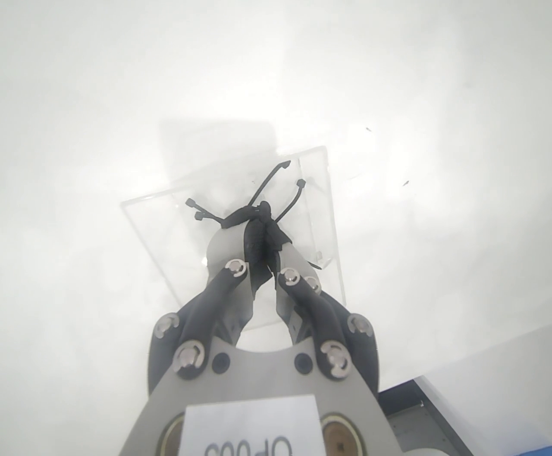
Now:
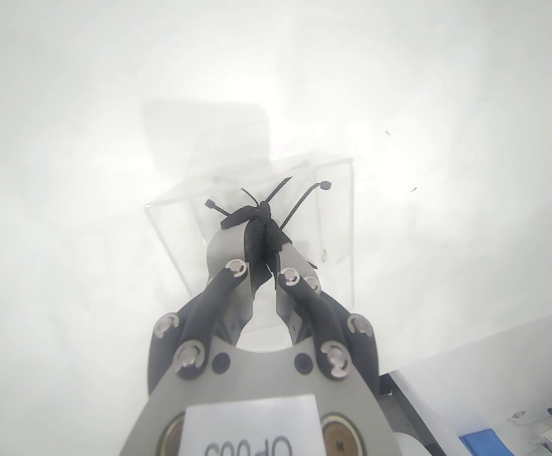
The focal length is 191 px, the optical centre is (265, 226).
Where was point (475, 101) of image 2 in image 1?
[456, 89]
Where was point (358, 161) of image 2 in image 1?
[342, 160]
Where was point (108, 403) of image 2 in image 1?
[123, 416]
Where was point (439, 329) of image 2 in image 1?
[459, 331]
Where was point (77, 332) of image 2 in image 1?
[90, 345]
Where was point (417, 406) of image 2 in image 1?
[451, 419]
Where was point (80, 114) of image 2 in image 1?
[79, 143]
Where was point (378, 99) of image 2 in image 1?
[354, 99]
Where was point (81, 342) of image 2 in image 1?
[94, 355]
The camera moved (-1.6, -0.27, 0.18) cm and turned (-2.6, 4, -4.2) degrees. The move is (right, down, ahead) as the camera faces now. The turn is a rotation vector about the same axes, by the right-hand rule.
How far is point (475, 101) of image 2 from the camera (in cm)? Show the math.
Same point in image 1: (456, 89)
Lens distortion: small
Without the rotation = (456, 89) rotated by (2.6, -4, 4.2) degrees = (446, 99)
Shift in x = 446 − 475 = -29 px
Pixels from centre = 446 − 265 = 181 px
Depth = (focal length × move right − pixels from centre × move ahead) ÷ shift = (191 × (-1.6) − 181 × 0.18) ÷ (-29) = (-305.6 − 32.58) ÷ (-29) = -338.18 ÷ (-29) = 11.7 cm
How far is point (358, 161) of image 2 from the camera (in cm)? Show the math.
Same point in image 1: (342, 160)
Lens distortion: small
Without the rotation = (342, 160) rotated by (2.6, -4, 4.2) degrees = (333, 157)
Shift in x = 333 − 358 = -25 px
Pixels from centre = 333 − 265 = 68 px
Depth = (focal length × move right − pixels from centre × move ahead) ÷ shift = (191 × (-1.6) − 68 × 0.18) ÷ (-25) = (-305.6 − 12.24) ÷ (-25) = -317.84 ÷ (-25) = 12.7 cm
